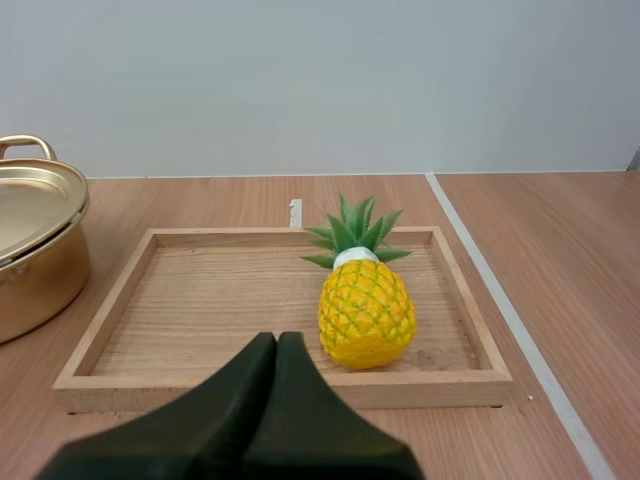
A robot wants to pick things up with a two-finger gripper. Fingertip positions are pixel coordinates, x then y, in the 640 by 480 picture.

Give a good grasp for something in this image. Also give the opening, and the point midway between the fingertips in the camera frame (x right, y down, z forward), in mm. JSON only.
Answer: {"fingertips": [[294, 290], [415, 274]], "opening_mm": 86, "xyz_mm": [24, 26, 269]}

